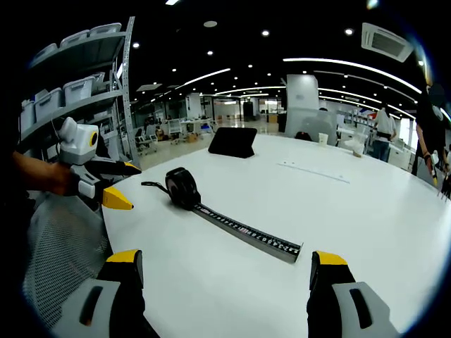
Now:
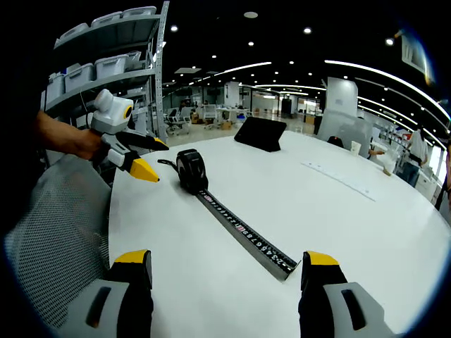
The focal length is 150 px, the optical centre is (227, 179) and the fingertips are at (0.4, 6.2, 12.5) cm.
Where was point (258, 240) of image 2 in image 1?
[262, 236]
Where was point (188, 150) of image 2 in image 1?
[176, 169]
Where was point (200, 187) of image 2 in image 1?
[194, 202]
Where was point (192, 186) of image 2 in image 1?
[186, 203]
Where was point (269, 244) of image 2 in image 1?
[273, 237]
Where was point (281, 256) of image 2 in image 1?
[286, 244]
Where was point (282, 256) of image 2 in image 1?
[286, 244]
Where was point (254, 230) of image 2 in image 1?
[256, 229]
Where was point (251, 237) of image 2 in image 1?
[256, 235]
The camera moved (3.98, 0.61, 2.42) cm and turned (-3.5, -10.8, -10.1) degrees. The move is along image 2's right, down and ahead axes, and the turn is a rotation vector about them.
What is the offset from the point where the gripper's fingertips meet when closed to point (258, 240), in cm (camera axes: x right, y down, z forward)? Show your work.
Match in image 1: (262, 236)
Lens distortion: small
With the camera's turn undone = (262, 236) rotated by (3.5, 10.8, 10.1) degrees = (282, 237)
Shift in x = 282 - 258 = 24 px
Pixels from centre = 282 - 227 = 55 px
Depth = (focal length * move right - pixels from centre * move ahead) / shift = (150 * 3.98 - 55 * 2.42) / 24 = (597 - 133.1) / 24 = 463.9 / 24 = 19.3 cm
Right of the camera: about 4.3 cm
Down from the camera: about 8.5 cm
Offset = (right, down, depth) - fingertips = (4.3, 8.5, 19.3) - (0.4, 6.2, 12.5) = (3.9, 2.3, 6.8) cm
Would closing now pinch that exact spot? no
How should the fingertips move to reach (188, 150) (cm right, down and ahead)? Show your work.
Match in image 1: (176, 169)
Lens distortion: small
With the camera's turn undone = (176, 169) rotated by (3.5, 10.8, 10.1) degrees = (209, 154)
Shift in x = 209 - 188 = 21 px
Pixels from centre = 209 - 227 = -18 px
Depth = (focal length * move right - pixels from centre * move ahead) / shift = (150 * 3.98 - (-18) * 2.42) / 21 = (597 - (-43.56)) / 21 = 640.56 / 21 = 30.5 cm
Right of the camera: about -8.2 cm
Down from the camera: about -6.2 cm
Offset = (right, down, depth) - fingertips = (-8.2, -6.2, 30.5) - (0.4, 6.2, 12.5) = (-8.6, -12.4, 18.0) cm
Would closing now pinch that exact spot? no
